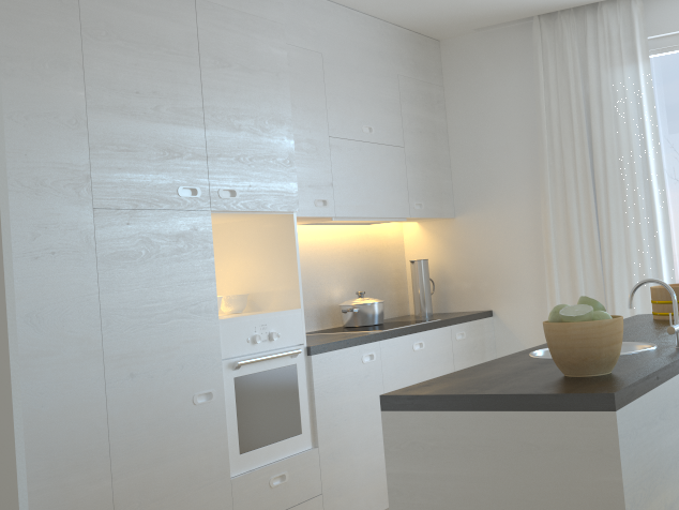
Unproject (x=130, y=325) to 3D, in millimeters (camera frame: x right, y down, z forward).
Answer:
(-725, 242, 3344)

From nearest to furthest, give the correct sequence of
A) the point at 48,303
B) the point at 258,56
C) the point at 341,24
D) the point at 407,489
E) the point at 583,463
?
the point at 583,463
the point at 407,489
the point at 48,303
the point at 258,56
the point at 341,24

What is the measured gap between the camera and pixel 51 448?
3.03m

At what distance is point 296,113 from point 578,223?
1923mm

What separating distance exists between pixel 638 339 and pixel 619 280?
2216mm

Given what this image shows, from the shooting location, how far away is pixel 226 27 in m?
3.92

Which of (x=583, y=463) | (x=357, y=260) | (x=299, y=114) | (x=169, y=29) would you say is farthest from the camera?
(x=357, y=260)

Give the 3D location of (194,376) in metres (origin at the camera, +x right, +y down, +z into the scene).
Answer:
(-0.54, 0.45, 3.60)

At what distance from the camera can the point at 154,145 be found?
138 inches

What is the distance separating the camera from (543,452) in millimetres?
2159

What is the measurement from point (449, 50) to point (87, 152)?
3.33 meters

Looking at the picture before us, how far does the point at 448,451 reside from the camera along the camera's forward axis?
2291mm

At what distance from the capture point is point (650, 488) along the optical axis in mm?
2235

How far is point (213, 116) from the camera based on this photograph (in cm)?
380

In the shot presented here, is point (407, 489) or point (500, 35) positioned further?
point (500, 35)

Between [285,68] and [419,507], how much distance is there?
96.0 inches

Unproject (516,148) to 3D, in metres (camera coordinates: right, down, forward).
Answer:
(1.10, -0.66, 5.79)

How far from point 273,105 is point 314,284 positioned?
4.76 feet

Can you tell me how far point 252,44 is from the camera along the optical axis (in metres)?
4.05

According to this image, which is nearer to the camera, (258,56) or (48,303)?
(48,303)

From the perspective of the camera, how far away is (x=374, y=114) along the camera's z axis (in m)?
5.28

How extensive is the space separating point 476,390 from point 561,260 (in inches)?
135

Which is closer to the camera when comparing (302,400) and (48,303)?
(48,303)
